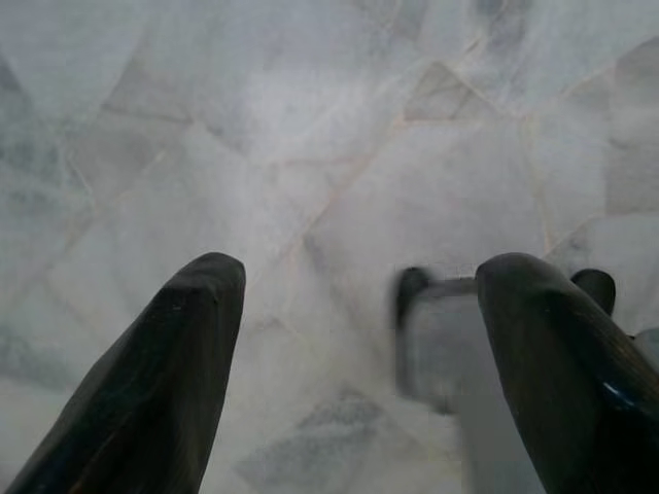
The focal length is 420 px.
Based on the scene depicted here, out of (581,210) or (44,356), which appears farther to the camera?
(44,356)

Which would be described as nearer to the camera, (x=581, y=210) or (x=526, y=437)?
(x=526, y=437)

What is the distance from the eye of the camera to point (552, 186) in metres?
0.606

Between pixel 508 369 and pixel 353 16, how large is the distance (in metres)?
0.637

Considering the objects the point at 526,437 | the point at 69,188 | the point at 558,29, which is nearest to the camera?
the point at 526,437

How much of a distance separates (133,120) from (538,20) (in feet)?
2.038

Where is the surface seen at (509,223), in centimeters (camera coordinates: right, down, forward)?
(26.3, -3.2, 61.3)

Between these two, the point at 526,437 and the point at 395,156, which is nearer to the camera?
the point at 526,437

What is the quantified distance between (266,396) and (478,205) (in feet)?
1.440

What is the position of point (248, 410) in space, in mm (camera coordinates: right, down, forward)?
(-131, 261, 661)

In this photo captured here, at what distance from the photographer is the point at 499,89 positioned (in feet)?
1.978

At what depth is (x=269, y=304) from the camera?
2.118ft

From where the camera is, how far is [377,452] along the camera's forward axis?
65.0 centimetres

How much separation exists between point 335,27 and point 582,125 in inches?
15.25

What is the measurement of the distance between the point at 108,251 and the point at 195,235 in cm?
14.7

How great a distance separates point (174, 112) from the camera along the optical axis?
639 millimetres

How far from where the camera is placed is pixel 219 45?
627 mm

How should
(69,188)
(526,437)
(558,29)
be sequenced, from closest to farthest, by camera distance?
1. (526,437)
2. (558,29)
3. (69,188)

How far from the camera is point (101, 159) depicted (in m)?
0.655

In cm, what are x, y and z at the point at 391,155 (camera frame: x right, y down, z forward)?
(9.0, -13.3, 61.8)

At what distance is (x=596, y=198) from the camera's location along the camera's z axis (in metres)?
0.603

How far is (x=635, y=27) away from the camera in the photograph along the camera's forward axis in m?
0.589

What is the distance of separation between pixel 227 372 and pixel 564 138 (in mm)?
654
